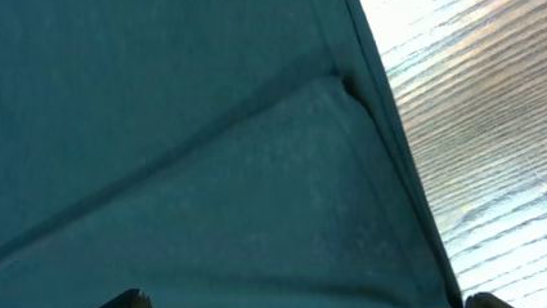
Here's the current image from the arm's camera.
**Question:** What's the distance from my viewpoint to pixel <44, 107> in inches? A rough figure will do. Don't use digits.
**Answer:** twelve inches

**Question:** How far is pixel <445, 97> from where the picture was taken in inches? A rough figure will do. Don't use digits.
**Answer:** nine inches

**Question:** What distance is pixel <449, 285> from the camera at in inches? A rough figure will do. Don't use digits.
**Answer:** ten inches

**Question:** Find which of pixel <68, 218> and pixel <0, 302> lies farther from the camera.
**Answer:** pixel <0, 302>

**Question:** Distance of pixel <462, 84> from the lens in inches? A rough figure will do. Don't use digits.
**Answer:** eight inches

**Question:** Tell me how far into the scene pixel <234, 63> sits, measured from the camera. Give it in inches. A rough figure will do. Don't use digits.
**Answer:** ten inches

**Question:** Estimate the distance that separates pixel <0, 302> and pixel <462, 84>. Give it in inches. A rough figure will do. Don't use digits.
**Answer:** sixteen inches

